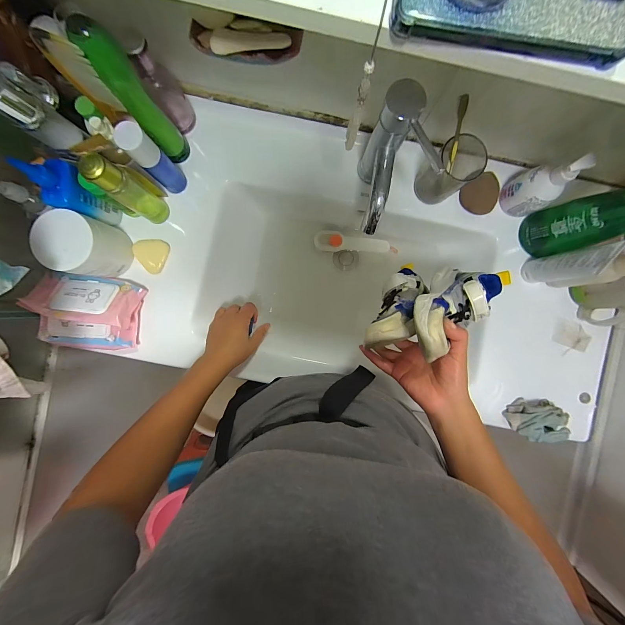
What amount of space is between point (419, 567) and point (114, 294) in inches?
20.70

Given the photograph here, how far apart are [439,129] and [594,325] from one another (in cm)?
43.7

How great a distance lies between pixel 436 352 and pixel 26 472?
28.49 inches

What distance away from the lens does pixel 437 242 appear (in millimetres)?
578

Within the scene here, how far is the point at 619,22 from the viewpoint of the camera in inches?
7.59

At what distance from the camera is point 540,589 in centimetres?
15.7

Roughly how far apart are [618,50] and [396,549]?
0.353 m

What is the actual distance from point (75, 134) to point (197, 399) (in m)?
0.404

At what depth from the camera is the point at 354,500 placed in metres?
0.180

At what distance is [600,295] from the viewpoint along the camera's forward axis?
18.56 inches

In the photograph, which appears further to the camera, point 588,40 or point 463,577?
point 588,40

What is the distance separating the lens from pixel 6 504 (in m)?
0.489

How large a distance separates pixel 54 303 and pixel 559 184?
0.801m

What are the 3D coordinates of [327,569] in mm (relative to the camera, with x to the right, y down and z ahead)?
(8, 137, 151)

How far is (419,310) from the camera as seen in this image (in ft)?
1.147

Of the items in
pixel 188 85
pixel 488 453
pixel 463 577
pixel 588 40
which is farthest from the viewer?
pixel 188 85

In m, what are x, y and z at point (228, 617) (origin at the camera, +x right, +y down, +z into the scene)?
(-0.040, 0.145, 0.135)

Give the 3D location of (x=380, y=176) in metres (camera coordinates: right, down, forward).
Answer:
(0.099, -0.197, 0.409)

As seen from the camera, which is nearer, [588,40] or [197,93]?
[588,40]

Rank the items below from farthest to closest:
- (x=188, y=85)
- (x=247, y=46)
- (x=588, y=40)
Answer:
(x=188, y=85) > (x=247, y=46) > (x=588, y=40)

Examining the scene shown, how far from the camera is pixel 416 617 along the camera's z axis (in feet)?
0.468

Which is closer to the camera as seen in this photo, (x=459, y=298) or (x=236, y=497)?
(x=236, y=497)

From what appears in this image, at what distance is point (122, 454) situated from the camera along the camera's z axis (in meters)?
0.328
